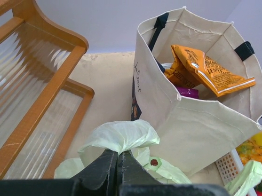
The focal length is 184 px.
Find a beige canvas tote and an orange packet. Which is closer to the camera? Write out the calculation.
Beige canvas tote: at (197, 122), depth ≈ 30.1 cm
Orange packet: at (211, 70), depth ≈ 40.7 cm
Comparison: 30.1 < 40.7
Closer: beige canvas tote
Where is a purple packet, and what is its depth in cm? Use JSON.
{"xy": [188, 92], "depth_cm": 40.8}
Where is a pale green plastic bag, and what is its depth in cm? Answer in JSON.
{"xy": [123, 136], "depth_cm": 12.9}
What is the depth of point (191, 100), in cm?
25.3
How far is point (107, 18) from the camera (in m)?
0.53
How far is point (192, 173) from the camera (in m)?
0.41
